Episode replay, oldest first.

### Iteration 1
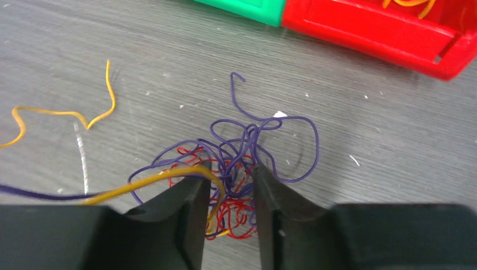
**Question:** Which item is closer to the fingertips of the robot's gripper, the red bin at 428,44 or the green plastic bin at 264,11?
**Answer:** green plastic bin


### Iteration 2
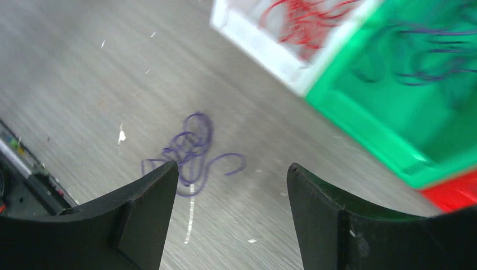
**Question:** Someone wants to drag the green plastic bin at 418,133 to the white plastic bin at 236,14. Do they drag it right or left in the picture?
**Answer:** left

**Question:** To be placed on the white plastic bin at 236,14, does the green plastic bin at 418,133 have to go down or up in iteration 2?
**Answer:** up

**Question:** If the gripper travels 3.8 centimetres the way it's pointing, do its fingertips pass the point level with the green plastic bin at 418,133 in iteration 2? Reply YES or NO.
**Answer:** NO

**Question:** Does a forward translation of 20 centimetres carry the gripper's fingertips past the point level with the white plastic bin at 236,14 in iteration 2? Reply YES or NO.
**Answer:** YES

